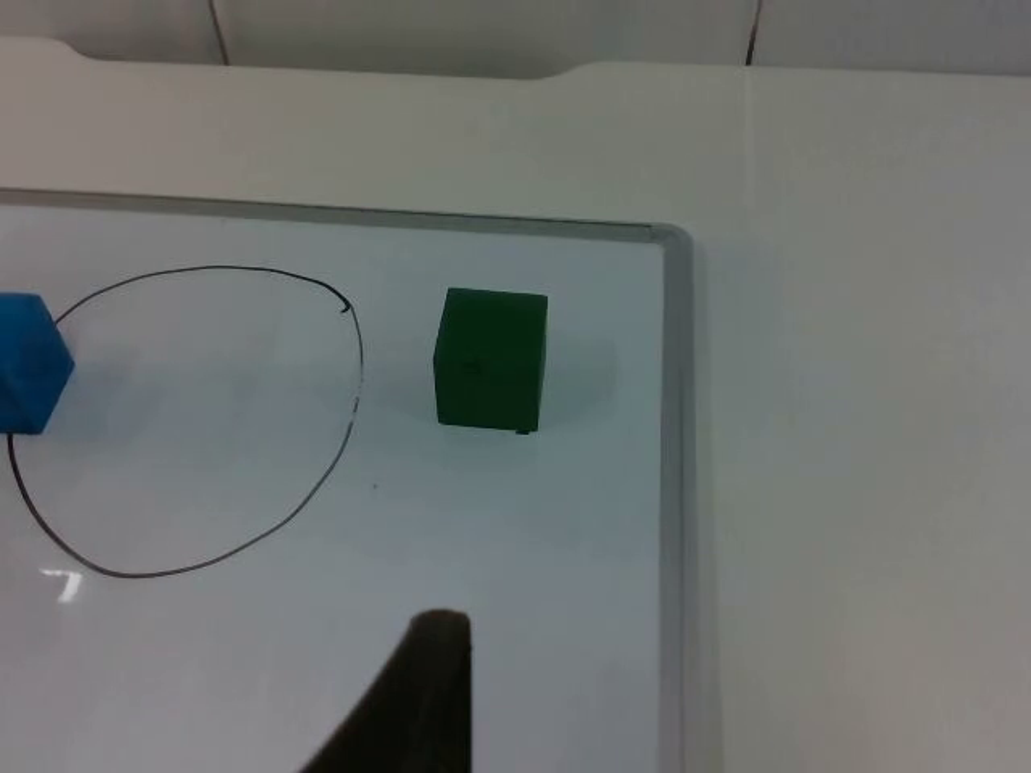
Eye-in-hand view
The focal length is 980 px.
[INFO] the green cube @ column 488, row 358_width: 50 mm
